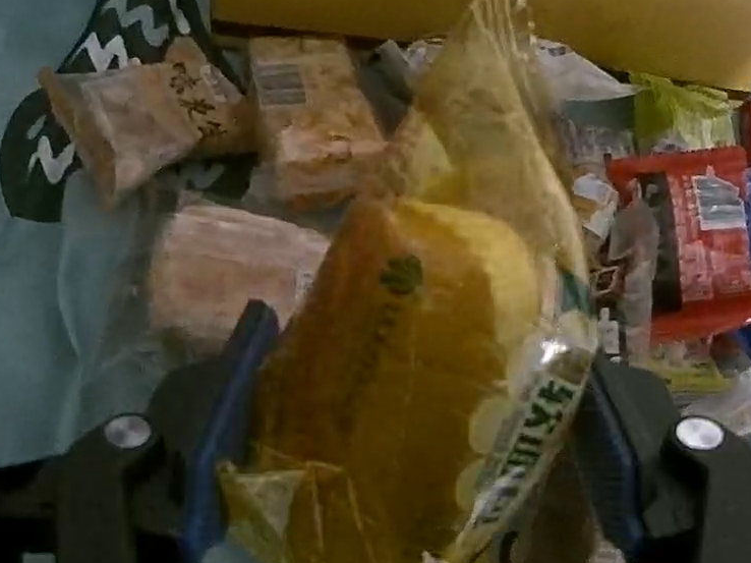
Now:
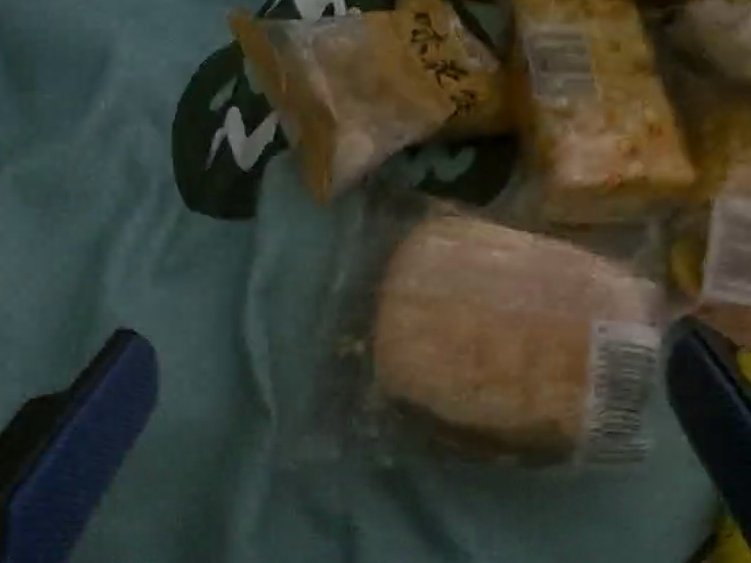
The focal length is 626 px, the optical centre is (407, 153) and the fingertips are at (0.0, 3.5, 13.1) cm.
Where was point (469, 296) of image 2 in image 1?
[208, 253]
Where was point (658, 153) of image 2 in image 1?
[360, 137]
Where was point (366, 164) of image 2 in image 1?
[139, 179]
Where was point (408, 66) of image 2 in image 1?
[168, 105]
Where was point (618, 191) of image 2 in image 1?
[325, 165]
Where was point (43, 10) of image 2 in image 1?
out of view
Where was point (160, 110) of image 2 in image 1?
out of view
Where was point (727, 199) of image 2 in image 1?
[412, 177]
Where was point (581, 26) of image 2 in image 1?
[298, 60]
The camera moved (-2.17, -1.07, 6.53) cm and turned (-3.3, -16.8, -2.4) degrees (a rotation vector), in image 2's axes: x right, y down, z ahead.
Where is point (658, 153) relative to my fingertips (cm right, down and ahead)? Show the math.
Match in image 1: (360, 137)
Lens distortion: too large to triangulate
Estimated depth: about 17.0 cm
Right of the camera: about 7.2 cm
Down from the camera: about 0.0 cm
From the fingertips = (right, down, depth) - fingertips = (7.2, 0.0, 17.0) - (0.0, 3.5, 13.1) = (7.2, -3.5, 3.9) cm
Between the fingers? no
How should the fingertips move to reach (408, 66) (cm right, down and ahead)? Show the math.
Match in image 1: (168, 105)
Lens distortion: too large to triangulate
Estimated depth: about 17.9 cm
Right of the camera = (x - centre x) * depth / focal length = (408 - 407) * 17.9 / 626 = 0.0 cm
Down from the camera = (y - centre y) * depth / focal length = (66 - 153) * 17.9 / 626 = -2.5 cm
From the fingertips = (right, down, depth) - fingertips = (0.0, -2.5, 17.9) - (0.0, 3.5, 13.1) = (0.0, -6.0, 4.8) cm
Between the fingers? no
